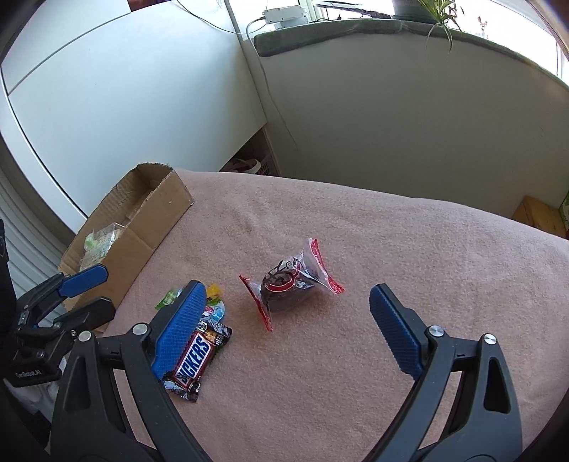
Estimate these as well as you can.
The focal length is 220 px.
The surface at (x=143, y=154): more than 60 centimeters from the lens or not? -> no
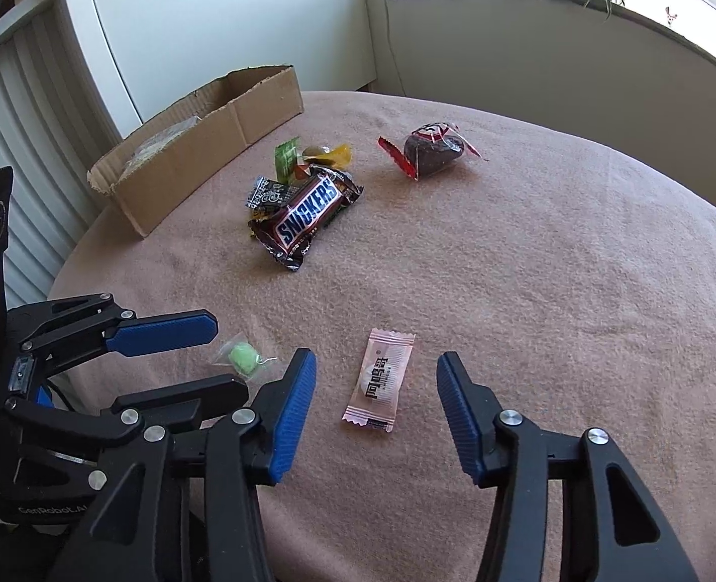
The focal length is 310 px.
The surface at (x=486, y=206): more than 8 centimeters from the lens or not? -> yes
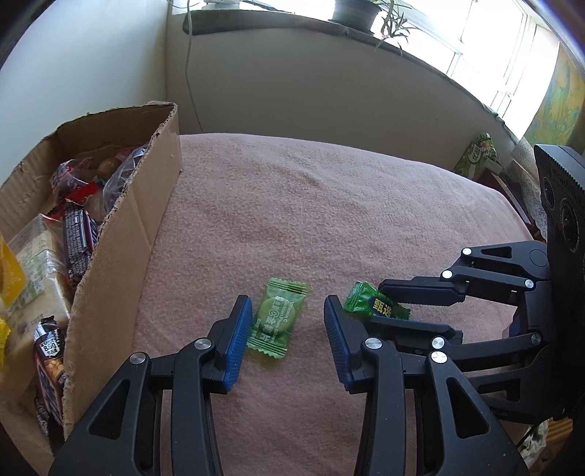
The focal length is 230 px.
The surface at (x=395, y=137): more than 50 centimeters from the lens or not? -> yes
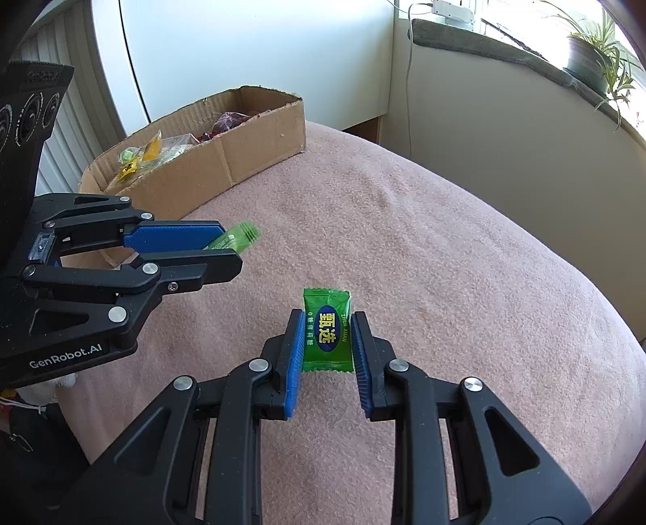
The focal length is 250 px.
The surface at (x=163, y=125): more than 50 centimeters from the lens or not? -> no
